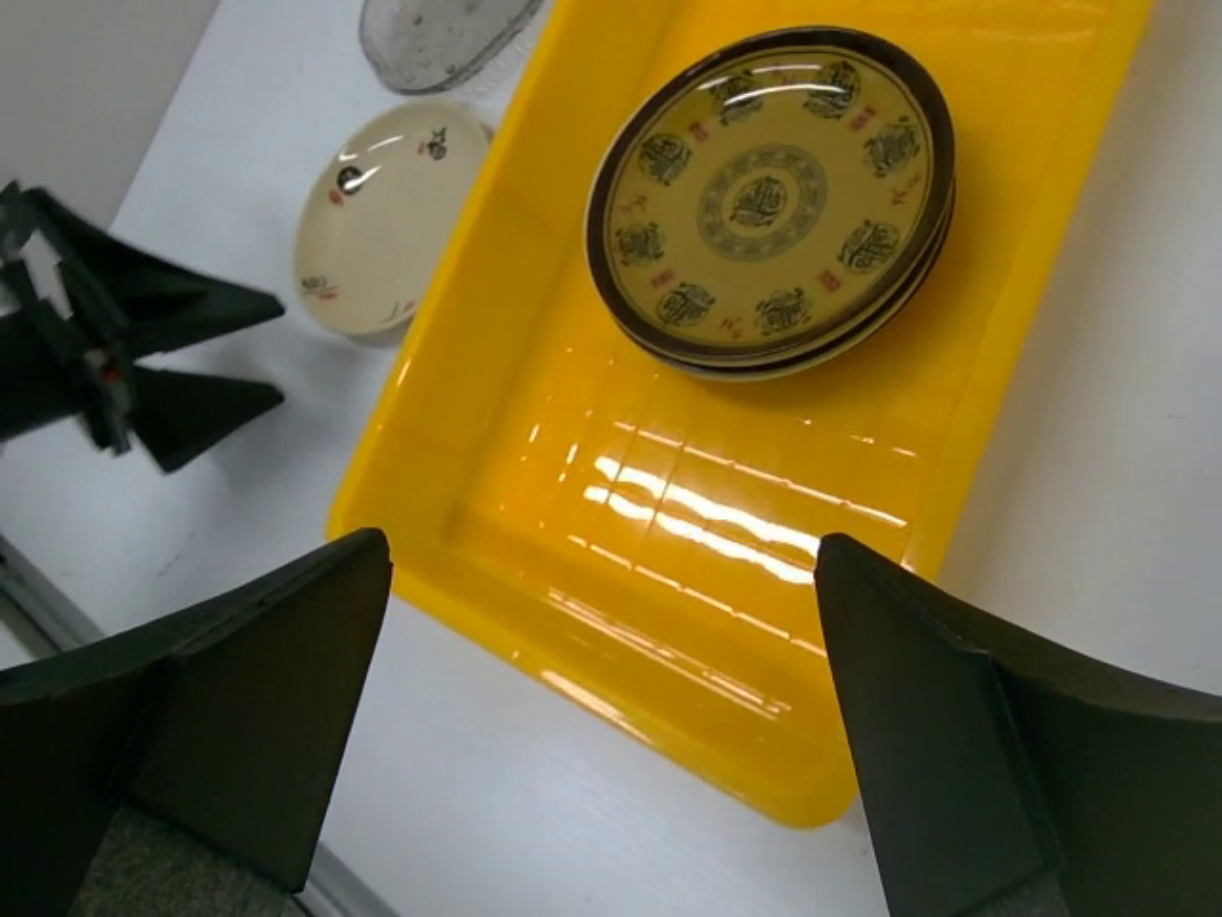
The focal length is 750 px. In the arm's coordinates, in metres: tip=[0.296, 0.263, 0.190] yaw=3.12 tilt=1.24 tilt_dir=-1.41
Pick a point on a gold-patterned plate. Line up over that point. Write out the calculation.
Gold-patterned plate: pixel (774, 191)
Going straight down, the gripper lands at: (815, 625)
Offset right in the image: about 0.006 m (measured in the arm's xy plane; from this camera angle, the point appears left of the landing spot)
Offset up in the image: about 0.170 m
Image right, in the arm's axes = (cos(yaw), sin(yaw)) = (cos(3.12), sin(3.12)) = (-1.000, 0.022)
Image up, in the arm's axes = (-sin(yaw), cos(yaw)) = (-0.022, -1.000)
Move = offset right * image right + offset up * image up = 0.006 * (-1.000, 0.022) + 0.170 * (-0.022, -1.000) = (-0.010, -0.170) m
Target = tip + move = (0.296, 0.263) + (-0.010, -0.170) = (0.286, 0.093) m
Distance to move = sqrt((-0.010)^2 + (-0.170)^2) = 0.170 m
Lined up already (within 0.02 m)? 0.170 >= 0.02, so no
